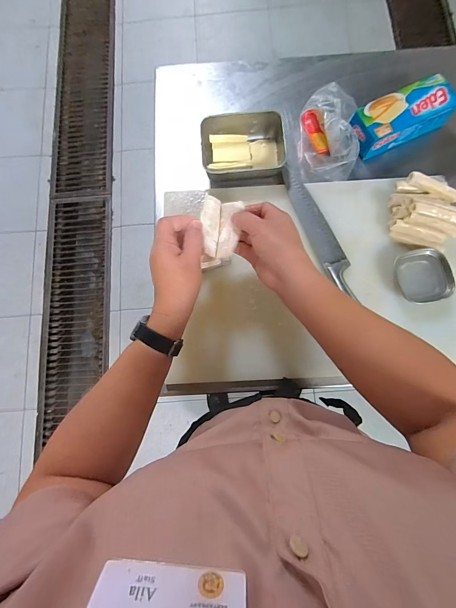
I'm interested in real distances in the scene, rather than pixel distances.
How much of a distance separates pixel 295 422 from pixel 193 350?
0.20 meters

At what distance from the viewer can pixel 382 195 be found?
0.50 m

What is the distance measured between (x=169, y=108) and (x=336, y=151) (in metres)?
0.31

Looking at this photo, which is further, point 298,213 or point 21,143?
point 21,143

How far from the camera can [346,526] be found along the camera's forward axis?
179mm

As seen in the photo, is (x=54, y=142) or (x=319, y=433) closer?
(x=319, y=433)

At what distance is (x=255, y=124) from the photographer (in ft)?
1.68

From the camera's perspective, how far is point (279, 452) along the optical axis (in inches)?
9.27

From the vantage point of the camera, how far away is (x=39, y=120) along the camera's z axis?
164.9cm

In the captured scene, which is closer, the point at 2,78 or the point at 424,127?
the point at 424,127

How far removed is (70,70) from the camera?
175.2 centimetres

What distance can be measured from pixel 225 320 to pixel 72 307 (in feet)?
4.49

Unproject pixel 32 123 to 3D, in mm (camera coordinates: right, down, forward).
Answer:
(-1058, -976, 1656)

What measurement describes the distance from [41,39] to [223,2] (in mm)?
1100

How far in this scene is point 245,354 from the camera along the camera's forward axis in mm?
452

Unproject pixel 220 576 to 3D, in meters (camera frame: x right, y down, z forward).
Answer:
(-0.004, 0.143, 0.161)

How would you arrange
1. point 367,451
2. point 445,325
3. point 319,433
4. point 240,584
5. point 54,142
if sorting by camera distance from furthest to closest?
point 54,142 > point 445,325 > point 319,433 > point 367,451 > point 240,584

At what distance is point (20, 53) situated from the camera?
172.5cm

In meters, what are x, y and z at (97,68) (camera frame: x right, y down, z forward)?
(-0.756, -1.367, 1.777)

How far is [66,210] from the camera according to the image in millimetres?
1596

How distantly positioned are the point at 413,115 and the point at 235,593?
629 mm

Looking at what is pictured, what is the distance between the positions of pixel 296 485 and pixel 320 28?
100.63 inches

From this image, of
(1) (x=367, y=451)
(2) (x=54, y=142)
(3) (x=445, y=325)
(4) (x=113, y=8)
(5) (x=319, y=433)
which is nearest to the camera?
(1) (x=367, y=451)
